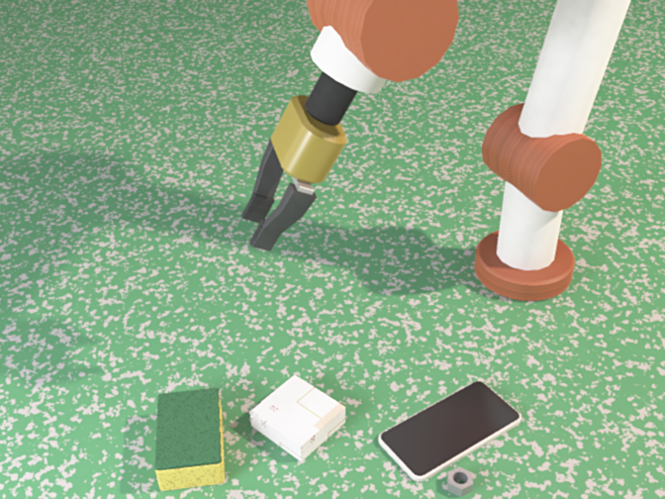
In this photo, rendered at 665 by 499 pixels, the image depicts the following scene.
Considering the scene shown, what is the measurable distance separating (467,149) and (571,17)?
0.532 metres

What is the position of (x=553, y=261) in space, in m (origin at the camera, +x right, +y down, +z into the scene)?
(0.309, 0.017, 1.141)

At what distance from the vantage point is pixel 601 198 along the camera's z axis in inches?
52.38

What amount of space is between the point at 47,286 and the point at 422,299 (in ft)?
1.799

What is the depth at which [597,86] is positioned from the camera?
99.0 cm

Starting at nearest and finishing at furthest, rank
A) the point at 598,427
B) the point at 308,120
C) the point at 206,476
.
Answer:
the point at 308,120 → the point at 206,476 → the point at 598,427

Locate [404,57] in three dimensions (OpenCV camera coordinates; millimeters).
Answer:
(67, -178, 753)

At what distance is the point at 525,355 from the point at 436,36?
0.464 m

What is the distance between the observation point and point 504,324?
1090 mm

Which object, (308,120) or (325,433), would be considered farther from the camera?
(325,433)

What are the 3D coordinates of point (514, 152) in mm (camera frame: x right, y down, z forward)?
(230, -122, 1032)

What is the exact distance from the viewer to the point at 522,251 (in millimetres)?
1112

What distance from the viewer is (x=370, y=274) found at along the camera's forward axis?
118.1 centimetres

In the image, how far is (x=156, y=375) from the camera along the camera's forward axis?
40.24 inches

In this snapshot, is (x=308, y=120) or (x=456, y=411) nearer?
(x=308, y=120)

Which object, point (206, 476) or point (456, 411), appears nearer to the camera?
point (206, 476)

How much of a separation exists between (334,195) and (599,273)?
438 millimetres

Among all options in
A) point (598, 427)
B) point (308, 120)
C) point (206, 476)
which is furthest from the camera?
point (598, 427)

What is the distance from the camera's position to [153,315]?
111.7 centimetres

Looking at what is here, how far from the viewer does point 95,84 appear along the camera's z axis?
1734 mm

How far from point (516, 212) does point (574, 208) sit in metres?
0.268

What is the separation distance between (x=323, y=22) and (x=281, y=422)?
1.457 feet

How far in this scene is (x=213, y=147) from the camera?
4.916 feet
